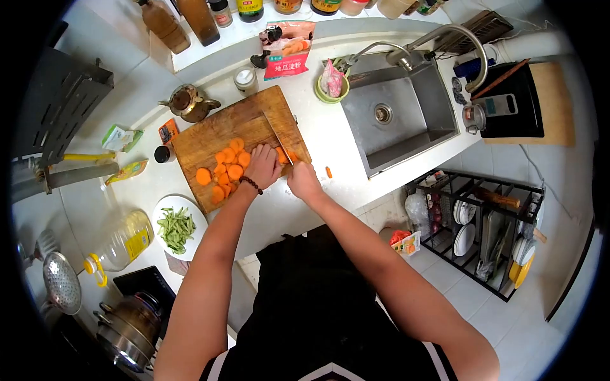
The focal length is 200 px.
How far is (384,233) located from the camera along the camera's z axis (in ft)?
5.521

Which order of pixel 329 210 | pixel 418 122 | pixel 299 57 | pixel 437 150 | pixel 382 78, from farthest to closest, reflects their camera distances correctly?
pixel 418 122 > pixel 382 78 > pixel 437 150 > pixel 299 57 > pixel 329 210

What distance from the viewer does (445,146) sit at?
72.2 cm

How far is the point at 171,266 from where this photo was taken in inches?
22.97

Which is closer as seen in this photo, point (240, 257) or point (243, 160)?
point (243, 160)

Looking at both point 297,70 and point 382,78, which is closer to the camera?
point 297,70

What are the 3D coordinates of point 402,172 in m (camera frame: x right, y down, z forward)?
(0.358, -0.053, 0.699)

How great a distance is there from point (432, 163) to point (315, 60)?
0.621 m

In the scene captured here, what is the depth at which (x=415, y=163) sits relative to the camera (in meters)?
0.706

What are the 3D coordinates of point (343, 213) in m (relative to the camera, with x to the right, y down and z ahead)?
(0.073, 0.059, 0.416)

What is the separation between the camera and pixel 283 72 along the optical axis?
0.523 metres

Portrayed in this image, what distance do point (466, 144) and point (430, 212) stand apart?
66.6cm

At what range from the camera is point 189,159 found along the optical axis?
20.66 inches

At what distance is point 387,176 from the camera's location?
2.257ft

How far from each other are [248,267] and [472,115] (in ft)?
5.763

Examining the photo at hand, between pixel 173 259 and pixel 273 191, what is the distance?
0.495 m

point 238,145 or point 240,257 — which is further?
point 240,257

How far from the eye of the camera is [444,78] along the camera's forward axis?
26.75 inches

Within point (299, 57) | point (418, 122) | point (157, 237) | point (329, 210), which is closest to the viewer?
point (329, 210)

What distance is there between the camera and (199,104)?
1.457ft

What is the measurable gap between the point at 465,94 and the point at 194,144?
121.5 centimetres

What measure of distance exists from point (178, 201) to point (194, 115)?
29.3cm

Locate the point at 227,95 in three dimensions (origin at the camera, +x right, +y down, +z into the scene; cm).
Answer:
(-26.8, -29.5, 54.2)
